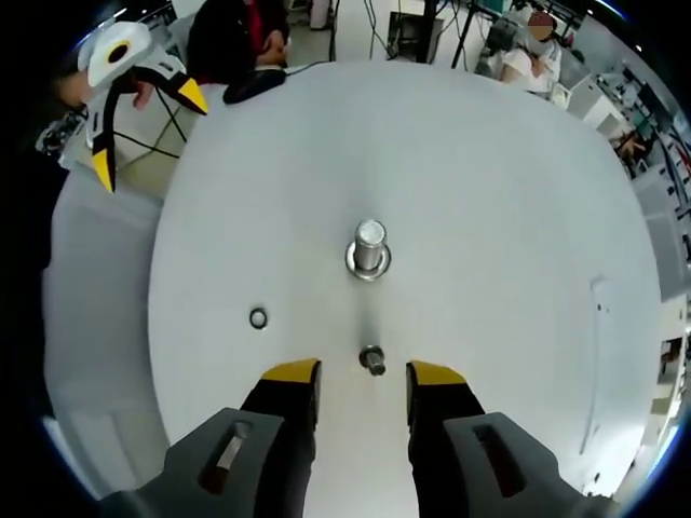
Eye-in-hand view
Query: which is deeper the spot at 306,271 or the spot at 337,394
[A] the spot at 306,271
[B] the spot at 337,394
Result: A
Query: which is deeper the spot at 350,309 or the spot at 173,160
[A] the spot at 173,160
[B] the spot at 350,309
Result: A
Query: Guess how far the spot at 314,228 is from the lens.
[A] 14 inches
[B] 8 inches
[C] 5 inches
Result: B
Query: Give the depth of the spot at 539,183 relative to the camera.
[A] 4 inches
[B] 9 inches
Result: B
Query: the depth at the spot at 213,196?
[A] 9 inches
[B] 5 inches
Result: A
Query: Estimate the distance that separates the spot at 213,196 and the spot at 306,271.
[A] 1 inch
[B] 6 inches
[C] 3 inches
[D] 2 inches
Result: B
